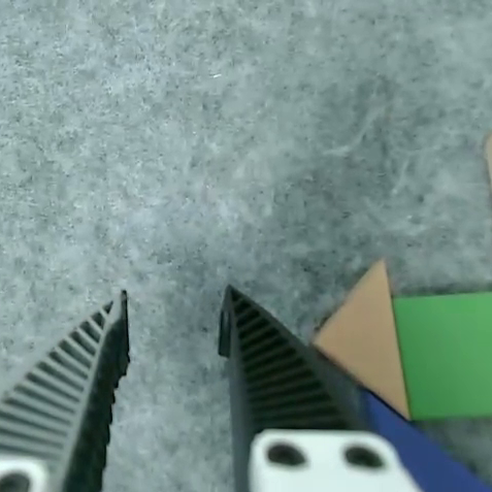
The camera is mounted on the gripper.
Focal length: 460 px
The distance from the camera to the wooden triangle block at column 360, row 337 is 141 millimeters.
